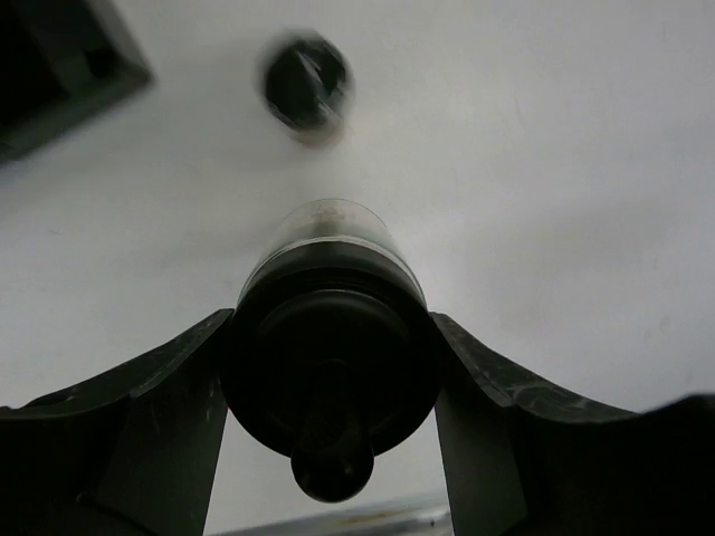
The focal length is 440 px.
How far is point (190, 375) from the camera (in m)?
0.102
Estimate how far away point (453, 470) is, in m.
0.111
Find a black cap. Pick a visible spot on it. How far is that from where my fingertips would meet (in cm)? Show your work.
Where the fingertips would meet: pixel (333, 321), depth ≈ 14.9 cm
Black cap: pixel (306, 78), depth ≈ 19.1 cm
Forward = object depth - fingertip depth = 19.1 - 14.9 = 4.2 cm
Right of the fingertips ≈ -1.3 cm
Down from the fingertips ≈ -10.1 cm
Total distance = √(forward² + right² + down²) = √(4.2² + (-1.3)² + (-10.1)²) = 11.0 cm
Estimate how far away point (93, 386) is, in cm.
8.3
